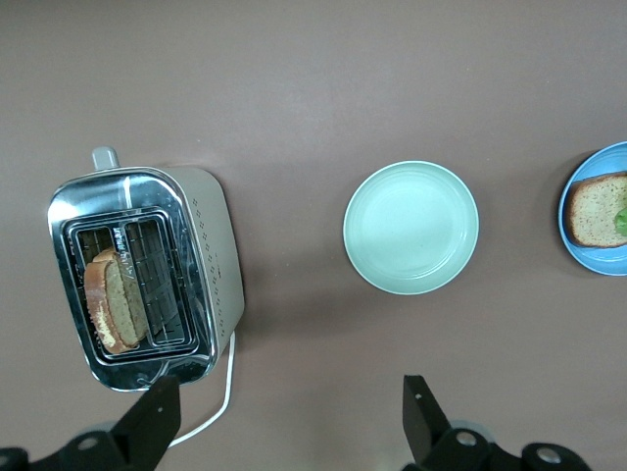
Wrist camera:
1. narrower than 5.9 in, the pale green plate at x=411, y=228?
nope
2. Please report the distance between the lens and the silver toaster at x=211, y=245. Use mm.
Around 454 mm.
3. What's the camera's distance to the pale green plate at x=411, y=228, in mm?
Estimated at 573 mm.
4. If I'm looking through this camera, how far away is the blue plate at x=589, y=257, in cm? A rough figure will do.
Maybe 57 cm.
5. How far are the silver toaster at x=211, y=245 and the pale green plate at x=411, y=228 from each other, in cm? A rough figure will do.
I get 30 cm.
